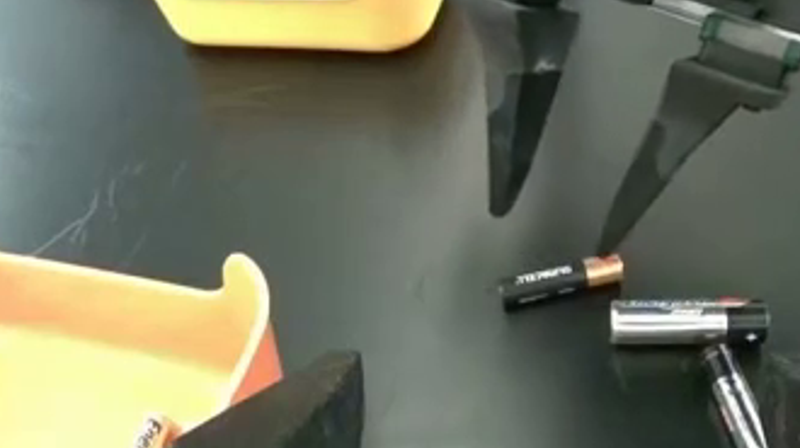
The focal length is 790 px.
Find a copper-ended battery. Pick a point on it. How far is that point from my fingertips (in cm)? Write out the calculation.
Where the fingertips would meet: pixel (562, 396), depth ≈ 11.0 cm
Copper-ended battery: pixel (561, 279), depth ≈ 28.0 cm
Forward = object depth − fingertip depth = 28.0 − 11.0 = 17.0 cm
Right of the fingertips ≈ 1.5 cm
Down from the fingertips ≈ -1.2 cm
Straight-line distance = √(forward² + right² + down²) = √(17.0² + 1.5² + (-1.2)²) = 17.1 cm
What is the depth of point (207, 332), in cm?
25.0
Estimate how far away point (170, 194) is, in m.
0.34
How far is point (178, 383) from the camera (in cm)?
26.1
